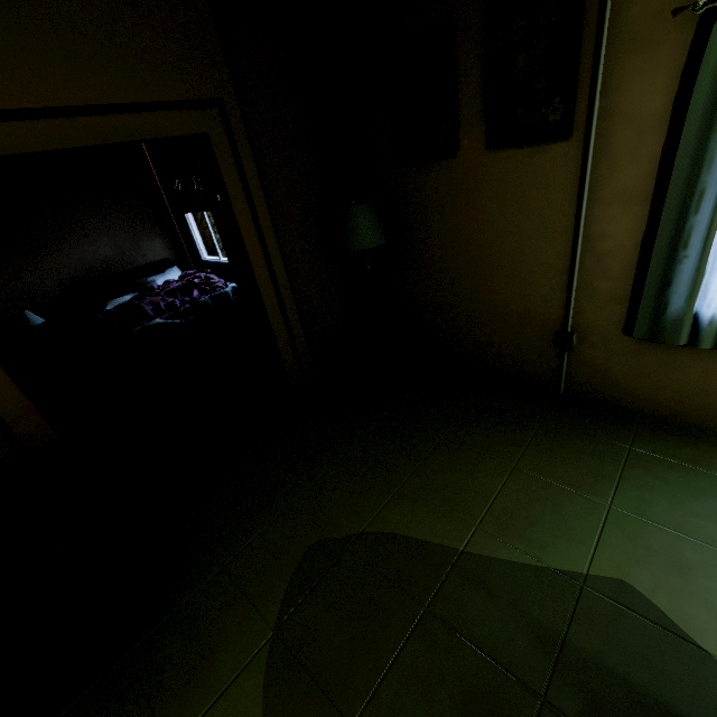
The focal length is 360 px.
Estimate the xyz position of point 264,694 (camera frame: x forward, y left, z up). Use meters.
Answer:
(1.47, 0.38, -1.38)

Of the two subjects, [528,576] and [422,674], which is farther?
[528,576]

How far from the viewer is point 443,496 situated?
2131 mm

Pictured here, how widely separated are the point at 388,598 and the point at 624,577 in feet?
3.50

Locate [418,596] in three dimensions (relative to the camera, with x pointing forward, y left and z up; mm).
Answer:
(1688, -282, -1121)

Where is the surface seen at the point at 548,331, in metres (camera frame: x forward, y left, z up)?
(2.60, -1.38, 0.20)

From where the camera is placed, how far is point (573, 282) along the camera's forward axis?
7.59ft

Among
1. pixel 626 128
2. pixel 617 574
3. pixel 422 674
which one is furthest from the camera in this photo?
pixel 626 128

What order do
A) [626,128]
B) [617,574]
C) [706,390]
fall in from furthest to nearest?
[706,390], [626,128], [617,574]

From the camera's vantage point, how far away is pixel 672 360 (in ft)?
7.14

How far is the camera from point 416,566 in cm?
181

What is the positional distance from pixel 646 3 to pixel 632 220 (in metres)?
0.93

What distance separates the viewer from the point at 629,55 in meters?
1.71

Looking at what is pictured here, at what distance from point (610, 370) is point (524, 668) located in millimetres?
1872

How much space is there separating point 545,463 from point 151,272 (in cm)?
594

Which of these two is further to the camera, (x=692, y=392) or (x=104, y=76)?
(x=692, y=392)

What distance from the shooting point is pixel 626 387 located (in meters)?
2.43

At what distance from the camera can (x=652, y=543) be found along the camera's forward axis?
5.59ft

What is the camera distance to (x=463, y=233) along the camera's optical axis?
2678mm

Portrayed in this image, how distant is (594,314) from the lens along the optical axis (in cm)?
234

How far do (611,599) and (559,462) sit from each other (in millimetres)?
782

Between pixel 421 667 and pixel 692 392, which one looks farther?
pixel 692 392

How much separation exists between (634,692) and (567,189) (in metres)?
2.36
